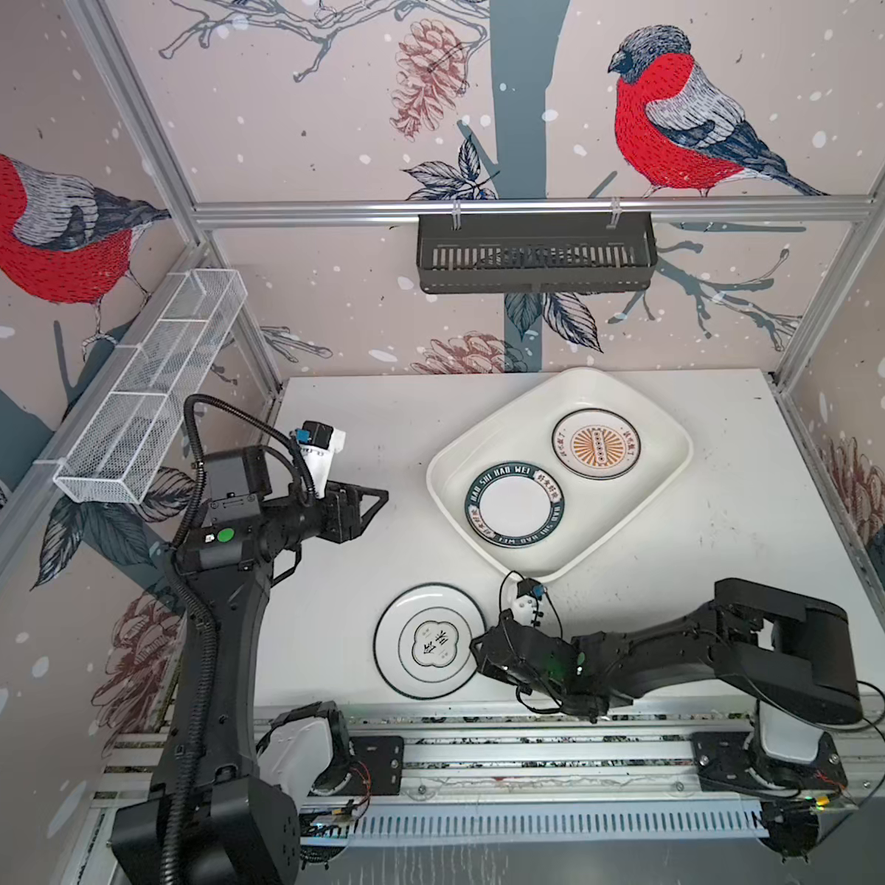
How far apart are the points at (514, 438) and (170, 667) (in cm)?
71.1
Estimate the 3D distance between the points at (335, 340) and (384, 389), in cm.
15.5
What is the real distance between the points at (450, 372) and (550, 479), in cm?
39.4
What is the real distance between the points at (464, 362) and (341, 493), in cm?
64.6
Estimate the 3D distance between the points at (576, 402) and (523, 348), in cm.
17.9
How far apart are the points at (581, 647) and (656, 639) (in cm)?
14.1
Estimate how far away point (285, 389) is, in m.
1.251
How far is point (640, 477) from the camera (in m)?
1.054
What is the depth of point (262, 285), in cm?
108.5
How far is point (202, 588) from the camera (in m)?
0.486
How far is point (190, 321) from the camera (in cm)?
90.3
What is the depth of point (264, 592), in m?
0.518
